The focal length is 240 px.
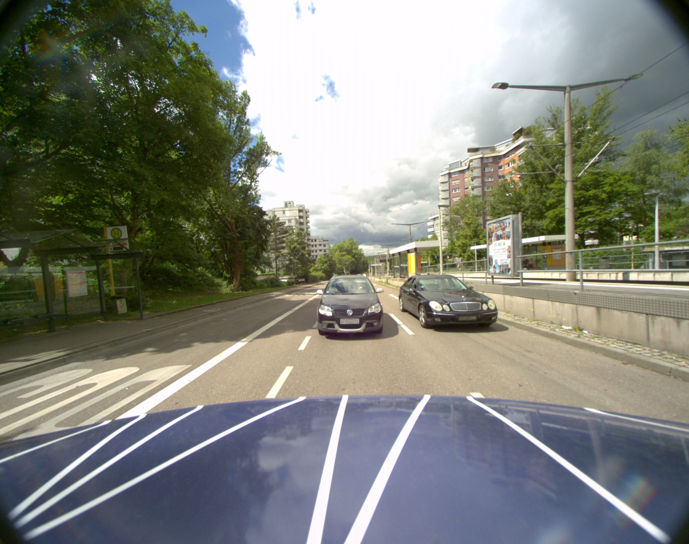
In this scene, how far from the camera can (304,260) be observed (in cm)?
4057

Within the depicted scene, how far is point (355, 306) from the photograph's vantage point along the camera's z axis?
615 centimetres

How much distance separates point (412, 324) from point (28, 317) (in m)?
12.8

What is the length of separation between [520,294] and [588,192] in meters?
37.2

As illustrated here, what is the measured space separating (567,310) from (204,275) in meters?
24.9

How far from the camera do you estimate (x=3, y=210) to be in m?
10.6

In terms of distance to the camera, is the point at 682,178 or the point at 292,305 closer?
the point at 292,305

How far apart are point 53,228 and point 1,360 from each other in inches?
246

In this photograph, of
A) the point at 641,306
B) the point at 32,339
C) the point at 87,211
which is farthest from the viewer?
the point at 87,211

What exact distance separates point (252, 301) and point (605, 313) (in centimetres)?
1488

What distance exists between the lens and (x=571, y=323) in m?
5.29

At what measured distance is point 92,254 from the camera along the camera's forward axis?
22.9 ft

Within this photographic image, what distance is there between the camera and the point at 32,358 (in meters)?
5.16

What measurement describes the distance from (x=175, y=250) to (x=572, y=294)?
23613 millimetres

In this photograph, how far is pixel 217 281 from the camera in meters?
23.6

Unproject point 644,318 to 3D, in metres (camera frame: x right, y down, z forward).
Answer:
(4.82, 0.71, 3.90)

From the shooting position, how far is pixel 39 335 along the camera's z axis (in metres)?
7.91

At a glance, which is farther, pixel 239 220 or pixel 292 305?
pixel 239 220

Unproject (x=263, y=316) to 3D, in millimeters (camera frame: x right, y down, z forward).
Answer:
(-3439, 1753, 10097)

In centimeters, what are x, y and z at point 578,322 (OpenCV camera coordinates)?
(486, 99, 505)

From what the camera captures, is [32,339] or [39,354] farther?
[32,339]

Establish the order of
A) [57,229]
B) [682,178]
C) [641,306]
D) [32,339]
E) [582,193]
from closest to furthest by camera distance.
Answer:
[641,306]
[32,339]
[57,229]
[682,178]
[582,193]

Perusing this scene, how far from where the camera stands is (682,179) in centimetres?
1886
